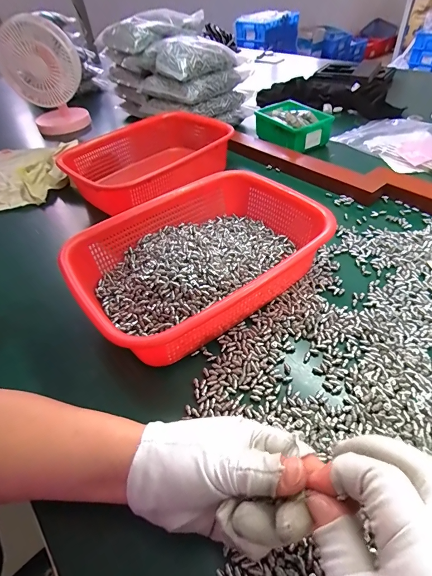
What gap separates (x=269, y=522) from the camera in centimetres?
17.6

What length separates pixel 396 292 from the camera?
0.373 meters

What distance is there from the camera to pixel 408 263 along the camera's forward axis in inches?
15.85

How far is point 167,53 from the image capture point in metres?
0.657

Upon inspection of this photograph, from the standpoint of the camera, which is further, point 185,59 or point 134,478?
point 185,59

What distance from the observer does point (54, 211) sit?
59.8cm

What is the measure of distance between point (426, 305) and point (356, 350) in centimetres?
10.6

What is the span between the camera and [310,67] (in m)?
1.303

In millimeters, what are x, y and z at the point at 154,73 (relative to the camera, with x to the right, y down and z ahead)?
(-137, -481, 723)

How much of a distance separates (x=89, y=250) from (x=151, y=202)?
0.102m

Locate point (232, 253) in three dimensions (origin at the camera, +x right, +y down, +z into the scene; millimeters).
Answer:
(20, -43, 400)

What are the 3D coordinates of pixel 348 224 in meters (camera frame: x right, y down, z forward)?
(0.194, -0.093, 0.475)

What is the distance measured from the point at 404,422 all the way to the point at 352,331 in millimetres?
99

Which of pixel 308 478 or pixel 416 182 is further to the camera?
pixel 416 182

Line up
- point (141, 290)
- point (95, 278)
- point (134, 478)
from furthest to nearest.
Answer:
1. point (95, 278)
2. point (141, 290)
3. point (134, 478)

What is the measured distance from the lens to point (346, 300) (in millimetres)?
374

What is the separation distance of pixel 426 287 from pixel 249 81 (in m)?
1.162

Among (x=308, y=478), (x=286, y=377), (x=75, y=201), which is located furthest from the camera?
(x=75, y=201)

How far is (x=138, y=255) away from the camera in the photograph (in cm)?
41.3

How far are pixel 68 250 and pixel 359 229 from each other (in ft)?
1.277

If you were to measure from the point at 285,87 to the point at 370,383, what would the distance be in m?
0.818

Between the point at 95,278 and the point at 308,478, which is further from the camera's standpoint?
the point at 95,278

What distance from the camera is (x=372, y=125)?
0.703 m
